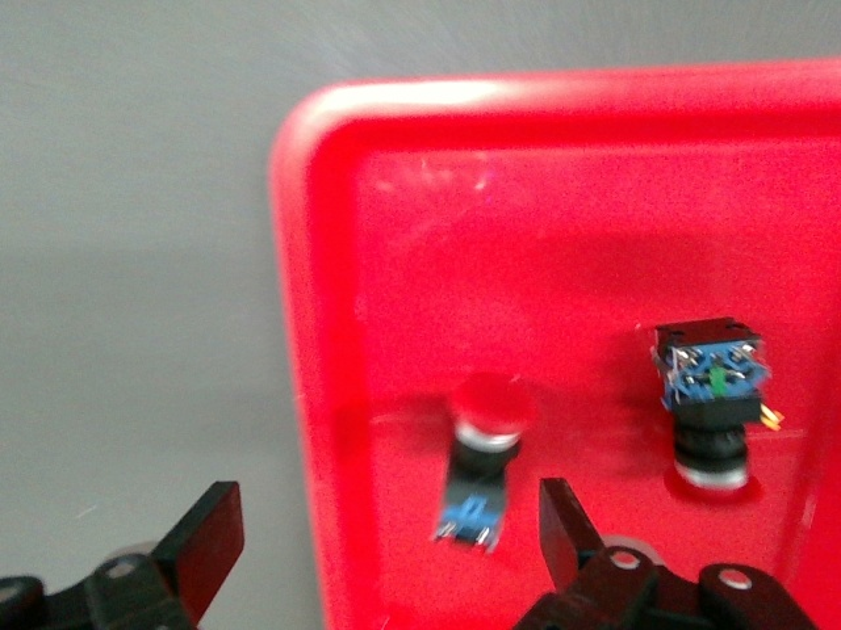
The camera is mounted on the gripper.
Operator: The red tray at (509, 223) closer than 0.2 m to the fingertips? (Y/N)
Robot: Y
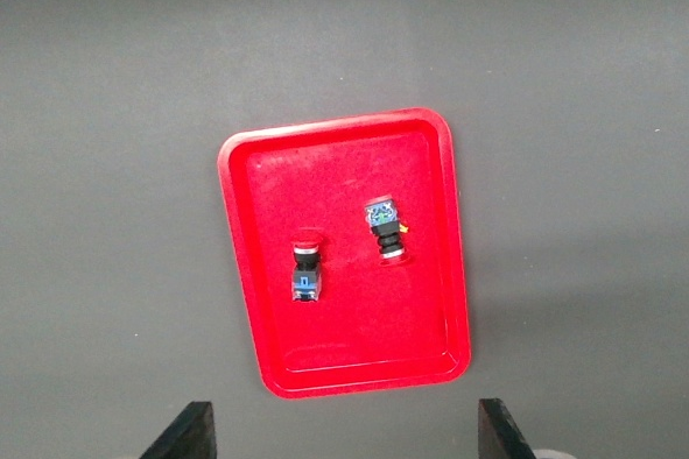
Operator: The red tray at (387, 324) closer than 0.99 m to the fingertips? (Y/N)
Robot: Y
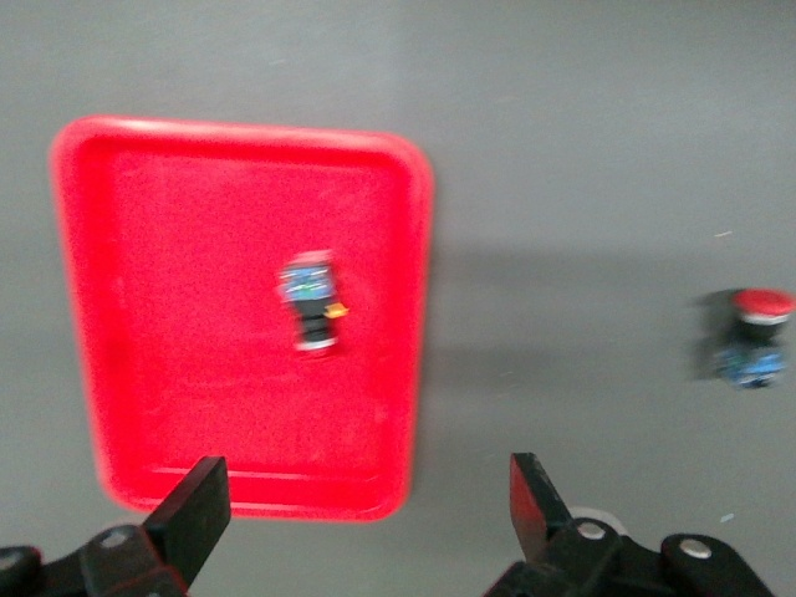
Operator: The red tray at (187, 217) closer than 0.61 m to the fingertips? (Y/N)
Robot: Y
